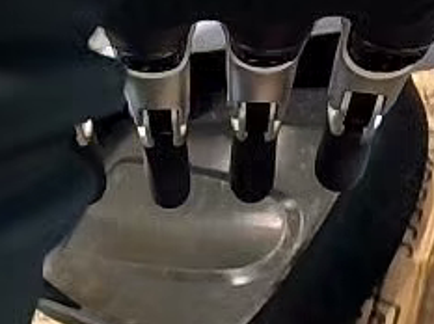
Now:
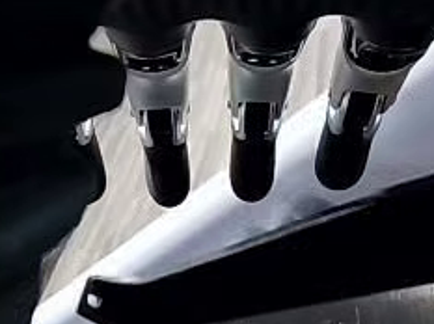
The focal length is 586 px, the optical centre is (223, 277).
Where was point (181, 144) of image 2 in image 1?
on the gripper
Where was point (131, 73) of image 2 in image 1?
on the gripper
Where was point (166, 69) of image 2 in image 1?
on the gripper
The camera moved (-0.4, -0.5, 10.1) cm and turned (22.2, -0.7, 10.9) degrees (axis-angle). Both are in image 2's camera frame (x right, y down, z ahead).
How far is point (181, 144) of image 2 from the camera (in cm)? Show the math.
Same point in image 1: it moves with the camera, so can't triangulate
Estimated depth ≈ 16.3 cm
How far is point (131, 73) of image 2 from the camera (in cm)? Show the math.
Same point in image 1: it moves with the camera, so can't triangulate
Estimated depth ≈ 13.5 cm
